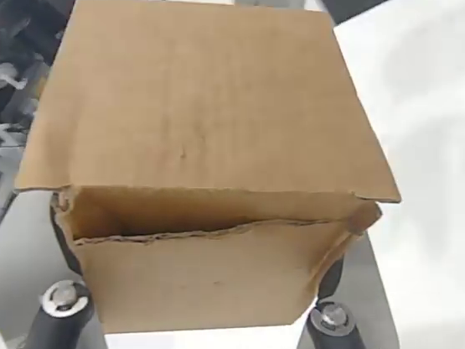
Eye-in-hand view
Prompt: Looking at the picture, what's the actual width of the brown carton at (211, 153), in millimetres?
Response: 85 millimetres.

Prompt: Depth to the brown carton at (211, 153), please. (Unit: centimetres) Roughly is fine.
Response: 9 centimetres.

